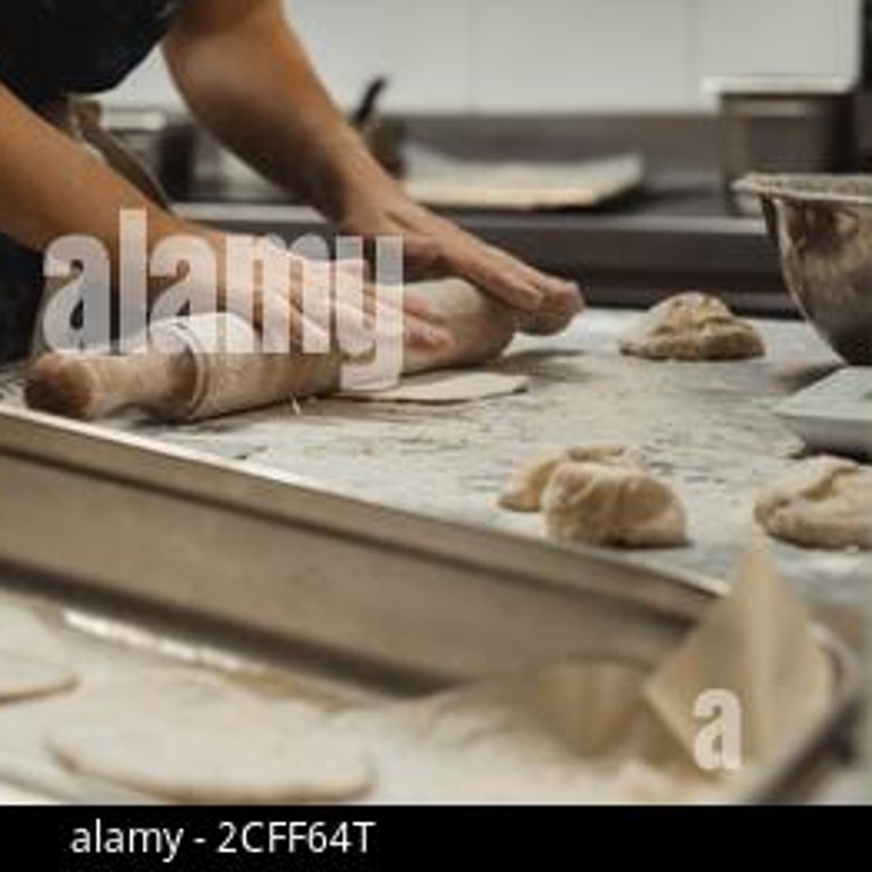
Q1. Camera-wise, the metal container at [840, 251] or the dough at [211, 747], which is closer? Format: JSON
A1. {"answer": "dough"}

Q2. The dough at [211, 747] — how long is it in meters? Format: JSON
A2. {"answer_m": 0.15}

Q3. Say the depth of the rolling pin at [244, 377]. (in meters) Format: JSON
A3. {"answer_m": 2.11}

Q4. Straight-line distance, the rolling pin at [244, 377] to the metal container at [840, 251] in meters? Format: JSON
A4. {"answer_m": 0.44}

